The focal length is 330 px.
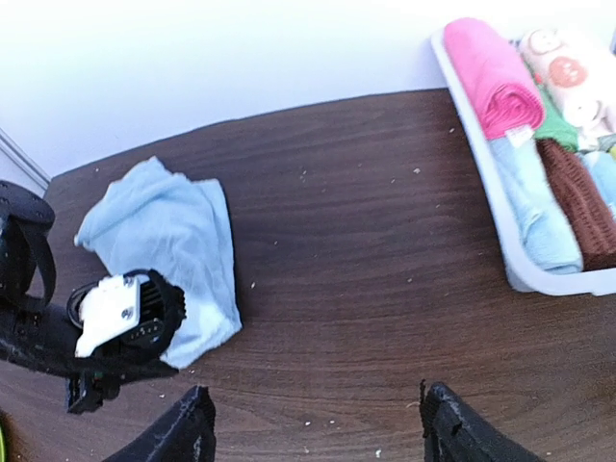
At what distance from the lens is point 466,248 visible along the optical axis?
11.81 inches

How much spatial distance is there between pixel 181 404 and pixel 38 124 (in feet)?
2.35

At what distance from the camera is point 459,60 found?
29.2 cm

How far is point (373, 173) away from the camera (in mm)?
376

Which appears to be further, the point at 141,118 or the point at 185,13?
the point at 141,118

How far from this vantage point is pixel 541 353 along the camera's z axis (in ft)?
0.75

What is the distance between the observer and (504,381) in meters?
0.23

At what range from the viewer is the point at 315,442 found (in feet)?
0.79

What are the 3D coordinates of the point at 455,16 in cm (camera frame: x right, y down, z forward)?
(18.6, -27.7, 33.5)

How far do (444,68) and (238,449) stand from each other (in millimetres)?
428

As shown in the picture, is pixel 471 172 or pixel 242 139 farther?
pixel 242 139

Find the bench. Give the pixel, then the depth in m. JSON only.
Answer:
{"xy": [366, 269], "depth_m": 0.316}

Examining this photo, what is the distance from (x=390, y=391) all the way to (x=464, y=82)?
11.82 inches

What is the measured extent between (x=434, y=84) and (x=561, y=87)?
0.20 m

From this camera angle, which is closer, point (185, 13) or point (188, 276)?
point (188, 276)

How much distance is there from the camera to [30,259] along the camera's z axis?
153 mm

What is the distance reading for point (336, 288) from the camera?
0.31 m

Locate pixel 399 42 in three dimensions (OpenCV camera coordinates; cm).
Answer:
(11.7, -25.0, 38.0)
